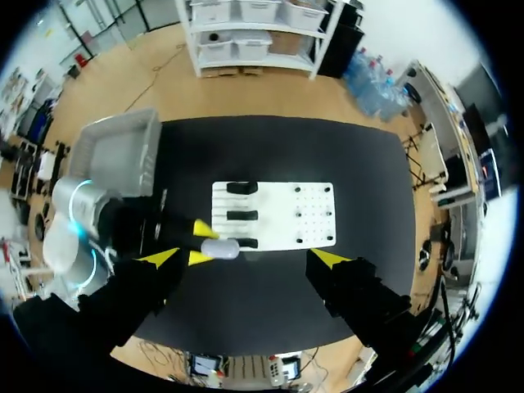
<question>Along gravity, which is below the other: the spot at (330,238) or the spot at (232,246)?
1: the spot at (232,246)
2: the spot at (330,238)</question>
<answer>2: the spot at (330,238)</answer>
